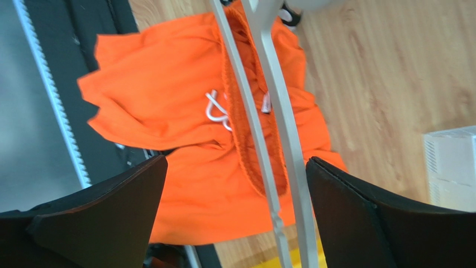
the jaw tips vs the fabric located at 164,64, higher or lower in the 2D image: Lower.
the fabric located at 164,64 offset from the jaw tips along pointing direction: 24.5 centimetres.
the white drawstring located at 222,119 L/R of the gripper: Left.
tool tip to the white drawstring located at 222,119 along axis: 17.7 centimetres.
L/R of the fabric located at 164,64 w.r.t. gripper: Left.
